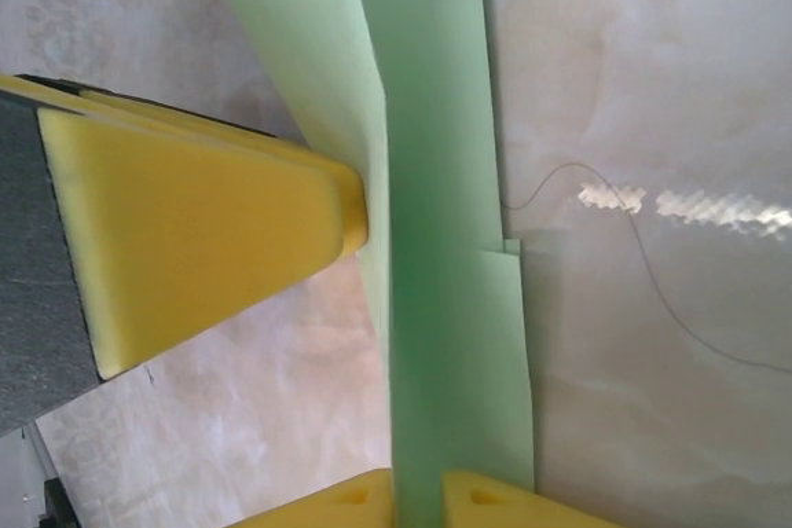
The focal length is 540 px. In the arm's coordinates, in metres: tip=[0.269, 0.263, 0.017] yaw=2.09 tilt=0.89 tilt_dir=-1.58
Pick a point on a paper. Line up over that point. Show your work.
Paper: pixel (446, 299)
Where the gripper would land: (422, 494)
Gap right in the picture ≈ 0.003 m
Gap up in the picture ≈ 0.034 m
Picture right, in the arm's axes = (cos(yaw), sin(yaw)) = (cos(2.09), sin(2.09)) = (-0.496, 0.868)
Picture up, in the arm's axes = (-sin(yaw), cos(yaw)) = (-0.868, -0.496)
Move = gap right × picture right + gap up × picture up = 0.003 × (-0.496, 0.868) + 0.034 × (-0.868, -0.496) = (-0.031, -0.014) m
Goal = tip + move = (0.269, 0.263) + (-0.031, -0.014) = (0.238, 0.249) m
Length of the move = √((-0.031)² + (-0.014)²) = 0.034 m
Lined up before the move (within 0.02 m)? 0.034 ≥ 0.02, so no
